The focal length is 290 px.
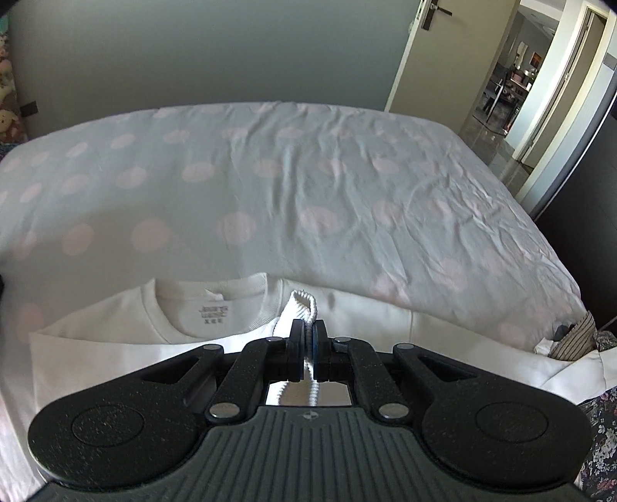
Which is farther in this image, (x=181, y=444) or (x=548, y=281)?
(x=548, y=281)

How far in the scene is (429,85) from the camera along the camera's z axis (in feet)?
4.871

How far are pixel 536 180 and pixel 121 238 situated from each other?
2.021 meters

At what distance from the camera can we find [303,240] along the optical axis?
467 millimetres

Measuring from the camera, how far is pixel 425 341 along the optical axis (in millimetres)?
375

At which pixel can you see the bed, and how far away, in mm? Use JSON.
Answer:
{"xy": [308, 185], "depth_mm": 560}

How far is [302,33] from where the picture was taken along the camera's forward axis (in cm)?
118.6

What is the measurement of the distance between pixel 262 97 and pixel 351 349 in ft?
5.423

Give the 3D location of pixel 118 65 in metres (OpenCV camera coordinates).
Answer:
(-0.999, -1.009, 1.006)

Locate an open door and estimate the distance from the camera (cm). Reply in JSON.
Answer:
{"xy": [466, 61], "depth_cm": 135.3}

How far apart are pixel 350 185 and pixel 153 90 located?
1.344m

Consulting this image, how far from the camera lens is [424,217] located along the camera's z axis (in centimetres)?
55.9

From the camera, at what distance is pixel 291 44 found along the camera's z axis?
1223 millimetres

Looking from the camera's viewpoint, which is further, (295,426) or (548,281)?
(548,281)

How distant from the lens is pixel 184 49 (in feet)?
3.562

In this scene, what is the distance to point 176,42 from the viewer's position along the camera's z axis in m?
1.038

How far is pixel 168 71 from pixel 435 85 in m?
1.599

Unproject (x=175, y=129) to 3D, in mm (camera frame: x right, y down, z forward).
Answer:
(-342, -328, 630)

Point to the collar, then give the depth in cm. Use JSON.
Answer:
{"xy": [212, 305], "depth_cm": 36.6}
